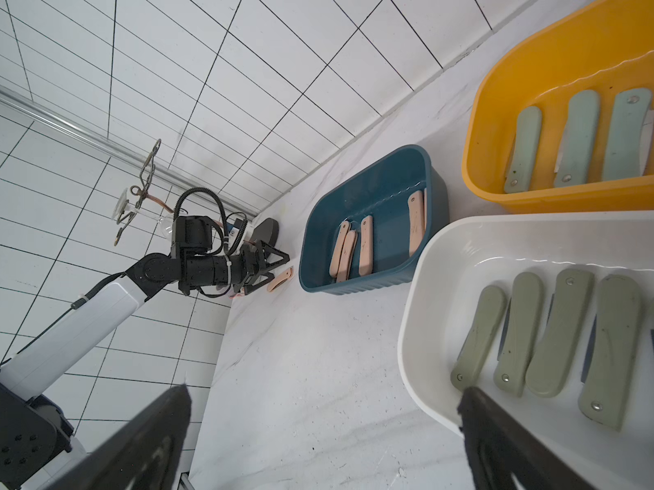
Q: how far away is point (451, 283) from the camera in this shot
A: 12 inches
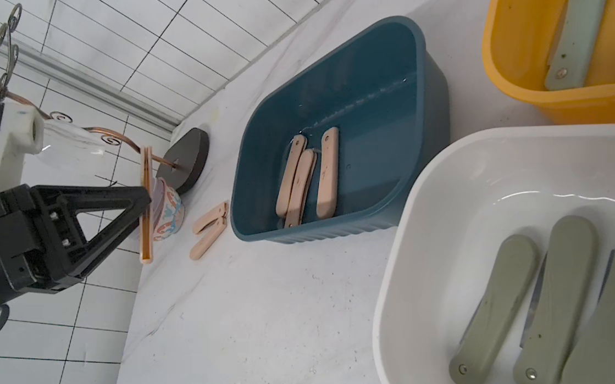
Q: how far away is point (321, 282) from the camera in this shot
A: 15 inches
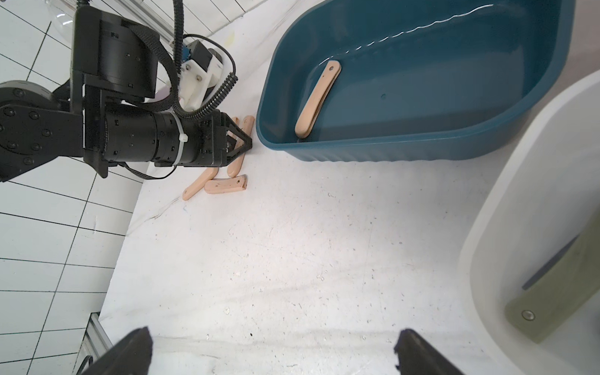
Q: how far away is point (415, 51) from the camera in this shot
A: 11 inches
